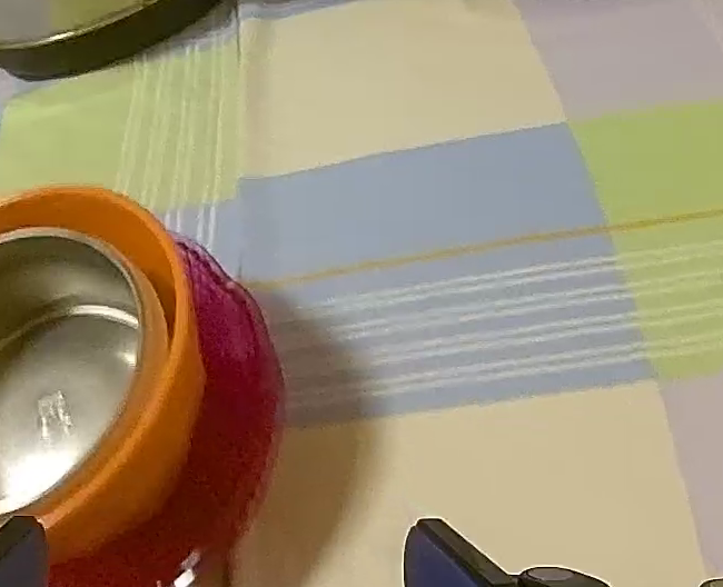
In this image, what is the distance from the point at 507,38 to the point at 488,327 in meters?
0.193

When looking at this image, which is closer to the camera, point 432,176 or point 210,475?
point 210,475

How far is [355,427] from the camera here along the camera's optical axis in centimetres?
31.9

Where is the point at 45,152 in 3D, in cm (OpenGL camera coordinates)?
(-19.5, 9.0, -48.8)

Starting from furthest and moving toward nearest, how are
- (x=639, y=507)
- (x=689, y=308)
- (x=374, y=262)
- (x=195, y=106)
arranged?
1. (x=195, y=106)
2. (x=374, y=262)
3. (x=689, y=308)
4. (x=639, y=507)

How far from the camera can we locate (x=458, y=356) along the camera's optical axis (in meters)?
0.327

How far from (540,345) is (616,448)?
54 millimetres

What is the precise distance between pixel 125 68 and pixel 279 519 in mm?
346

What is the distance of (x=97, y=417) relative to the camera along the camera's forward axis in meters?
0.294

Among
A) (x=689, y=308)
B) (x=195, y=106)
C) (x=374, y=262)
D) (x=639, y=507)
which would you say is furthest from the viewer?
(x=195, y=106)

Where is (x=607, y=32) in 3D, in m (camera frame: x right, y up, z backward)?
(0.138, 0.141, -0.427)

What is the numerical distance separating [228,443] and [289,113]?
0.729 feet

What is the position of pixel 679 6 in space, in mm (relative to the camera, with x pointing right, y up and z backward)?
(184, 161, -429)

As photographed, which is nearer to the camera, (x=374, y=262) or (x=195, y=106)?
(x=374, y=262)

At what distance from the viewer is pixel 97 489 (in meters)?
0.225

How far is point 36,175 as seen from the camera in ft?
1.569

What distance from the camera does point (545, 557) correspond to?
0.882 ft

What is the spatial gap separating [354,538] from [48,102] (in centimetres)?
37.9

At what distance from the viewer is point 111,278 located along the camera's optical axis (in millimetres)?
302

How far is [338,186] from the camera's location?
40.2cm

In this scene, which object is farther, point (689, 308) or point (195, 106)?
point (195, 106)

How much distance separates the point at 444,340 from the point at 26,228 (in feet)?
0.561

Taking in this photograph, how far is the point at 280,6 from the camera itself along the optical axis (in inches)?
20.31
